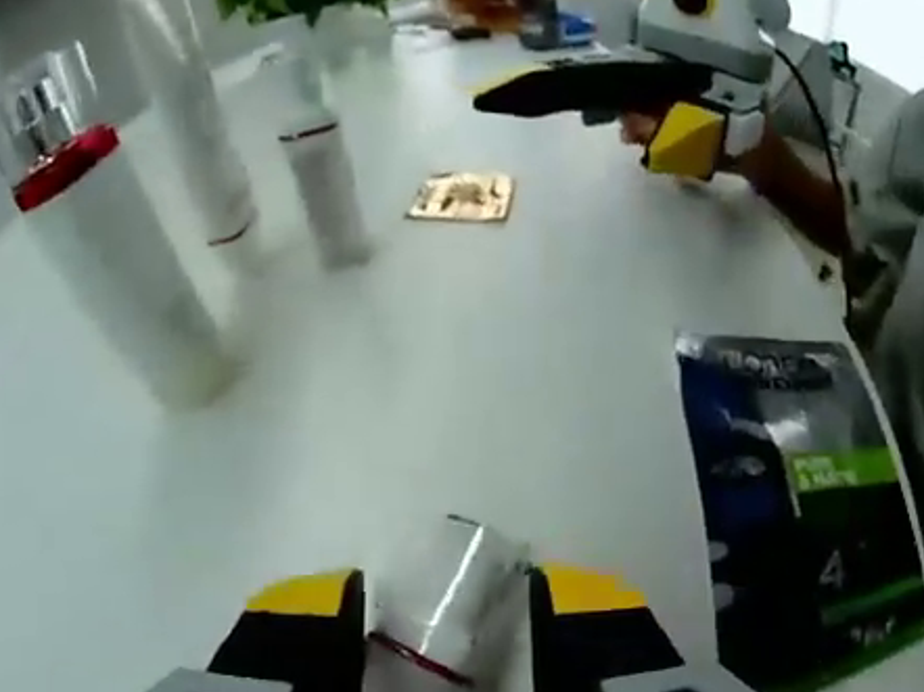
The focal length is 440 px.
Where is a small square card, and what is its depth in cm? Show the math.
Pixel: (460, 197)
Edge pixels: (414, 198), (511, 198)
Apparent span = 511 − 414 = 97 px
True span ≈ 6.4 cm
Distance = focal length × true span ÷ apparent span = 440 × 6.4 ÷ 97 = 29.0 cm
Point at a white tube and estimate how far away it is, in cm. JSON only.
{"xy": [193, 109], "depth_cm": 16.5}
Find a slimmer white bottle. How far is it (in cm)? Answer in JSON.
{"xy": [322, 174], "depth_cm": 19.8}
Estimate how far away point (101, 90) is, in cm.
162.1
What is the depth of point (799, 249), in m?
0.223
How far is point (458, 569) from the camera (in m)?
0.110
